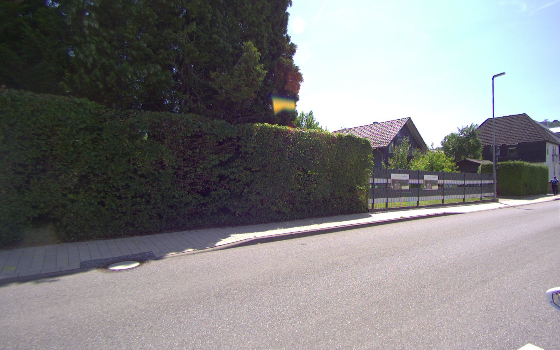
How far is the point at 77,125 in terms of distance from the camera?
574 cm

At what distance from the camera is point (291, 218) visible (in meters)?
9.06

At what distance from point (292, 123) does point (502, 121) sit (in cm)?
4882

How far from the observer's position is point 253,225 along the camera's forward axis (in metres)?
8.00

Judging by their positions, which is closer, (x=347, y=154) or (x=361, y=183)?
(x=347, y=154)

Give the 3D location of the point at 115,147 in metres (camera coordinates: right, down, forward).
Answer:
(-3.55, -0.61, 6.13)

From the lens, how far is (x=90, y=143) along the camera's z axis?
6.01 m

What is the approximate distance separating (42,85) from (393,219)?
10100mm

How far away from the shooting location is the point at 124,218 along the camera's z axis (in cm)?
641

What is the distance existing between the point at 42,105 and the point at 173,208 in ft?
10.6

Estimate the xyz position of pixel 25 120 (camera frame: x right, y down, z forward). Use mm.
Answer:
(-4685, -993, 5251)

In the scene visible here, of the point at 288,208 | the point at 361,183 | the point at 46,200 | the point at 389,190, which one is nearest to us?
the point at 46,200

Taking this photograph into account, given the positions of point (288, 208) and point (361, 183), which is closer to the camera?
point (288, 208)

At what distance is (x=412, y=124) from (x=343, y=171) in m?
32.0

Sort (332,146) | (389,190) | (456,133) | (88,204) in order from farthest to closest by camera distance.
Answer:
(456,133) > (389,190) > (332,146) > (88,204)

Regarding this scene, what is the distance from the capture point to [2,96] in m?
5.02

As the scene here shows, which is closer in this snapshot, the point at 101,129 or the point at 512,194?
the point at 101,129

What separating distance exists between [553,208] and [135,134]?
18.5 meters

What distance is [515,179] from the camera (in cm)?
2266

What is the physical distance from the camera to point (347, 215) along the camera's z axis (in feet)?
31.4

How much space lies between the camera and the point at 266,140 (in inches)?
324

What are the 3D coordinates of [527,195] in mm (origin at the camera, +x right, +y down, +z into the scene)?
(19461, 1376, 22787)

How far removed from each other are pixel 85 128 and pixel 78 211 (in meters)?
1.67
